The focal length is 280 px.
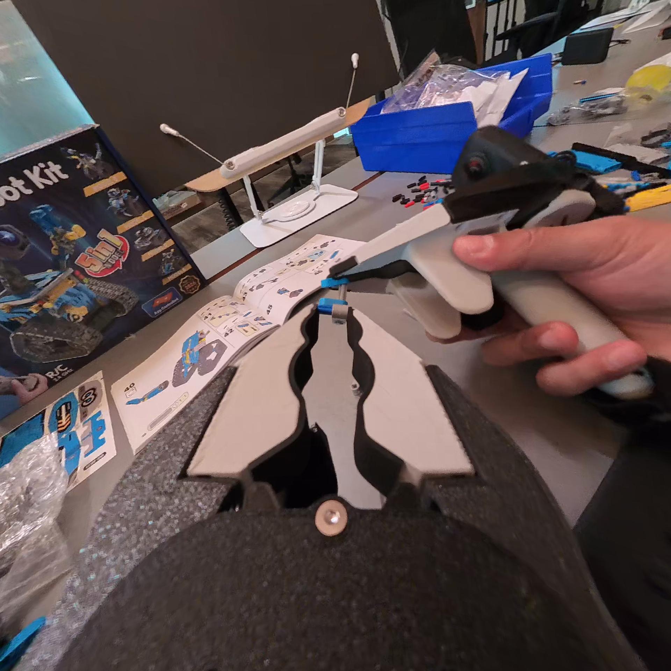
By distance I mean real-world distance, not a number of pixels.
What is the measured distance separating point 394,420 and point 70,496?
0.330 meters

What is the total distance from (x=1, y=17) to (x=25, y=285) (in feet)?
13.406

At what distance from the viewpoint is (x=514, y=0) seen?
9.166 ft

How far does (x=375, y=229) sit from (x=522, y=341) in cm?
32.5

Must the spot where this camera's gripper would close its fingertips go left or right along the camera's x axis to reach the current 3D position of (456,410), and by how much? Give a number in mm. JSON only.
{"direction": "right", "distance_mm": 34}

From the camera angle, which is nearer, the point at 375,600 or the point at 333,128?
the point at 375,600

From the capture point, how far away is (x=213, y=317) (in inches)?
14.06

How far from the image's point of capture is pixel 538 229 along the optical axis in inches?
5.24

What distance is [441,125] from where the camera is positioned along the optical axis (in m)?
0.443

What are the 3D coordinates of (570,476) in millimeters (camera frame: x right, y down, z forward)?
(133, 80, 160)

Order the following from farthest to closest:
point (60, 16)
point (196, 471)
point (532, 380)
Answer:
1. point (60, 16)
2. point (532, 380)
3. point (196, 471)

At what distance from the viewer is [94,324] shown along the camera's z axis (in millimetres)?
385

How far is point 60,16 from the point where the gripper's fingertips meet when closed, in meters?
0.502

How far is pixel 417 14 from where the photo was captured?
1247 millimetres

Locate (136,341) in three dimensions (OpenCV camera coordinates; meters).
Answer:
(-0.287, 0.009, 0.406)

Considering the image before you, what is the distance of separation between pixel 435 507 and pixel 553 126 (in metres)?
0.708

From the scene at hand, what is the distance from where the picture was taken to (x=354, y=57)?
0.426 meters

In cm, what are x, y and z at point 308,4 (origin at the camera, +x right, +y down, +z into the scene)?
(-3.9, -46.4, 39.5)

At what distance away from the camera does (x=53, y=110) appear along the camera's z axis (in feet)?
8.883

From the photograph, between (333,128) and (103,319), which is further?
(333,128)

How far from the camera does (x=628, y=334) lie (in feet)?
0.458

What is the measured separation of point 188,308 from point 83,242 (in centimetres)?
14.1

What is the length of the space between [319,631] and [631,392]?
0.173 m

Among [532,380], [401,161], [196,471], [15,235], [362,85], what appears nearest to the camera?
[196,471]

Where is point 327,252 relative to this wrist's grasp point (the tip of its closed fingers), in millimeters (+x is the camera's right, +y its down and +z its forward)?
(-11, -110, 269)

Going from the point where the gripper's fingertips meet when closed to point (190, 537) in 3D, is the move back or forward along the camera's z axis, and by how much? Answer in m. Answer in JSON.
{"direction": "back", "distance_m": 0.104}
